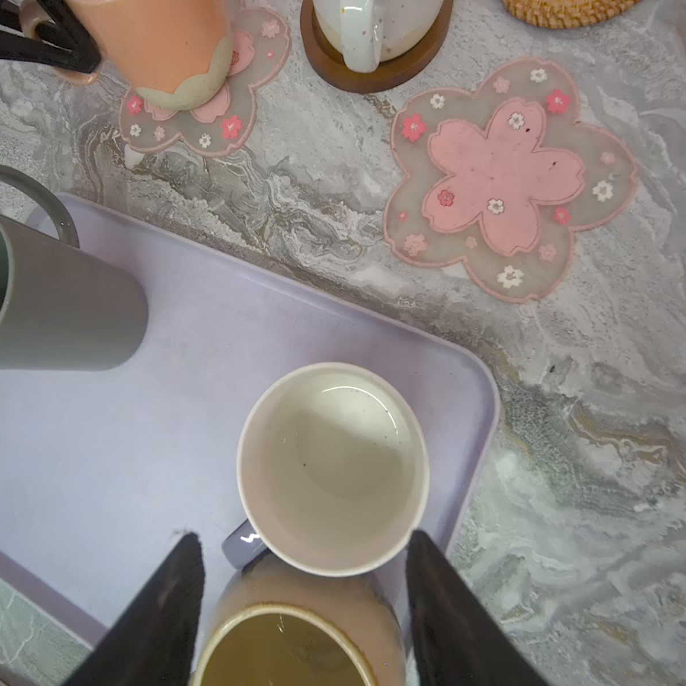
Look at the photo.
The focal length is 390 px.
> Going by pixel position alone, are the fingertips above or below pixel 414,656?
above
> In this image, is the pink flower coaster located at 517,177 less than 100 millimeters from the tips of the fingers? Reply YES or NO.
NO
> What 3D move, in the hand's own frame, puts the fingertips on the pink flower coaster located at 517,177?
145 millimeters right; 59 millimeters up; 206 millimeters forward
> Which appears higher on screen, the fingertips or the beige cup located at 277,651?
the fingertips
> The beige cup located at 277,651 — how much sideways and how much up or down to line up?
13 millimeters left; 171 millimeters down
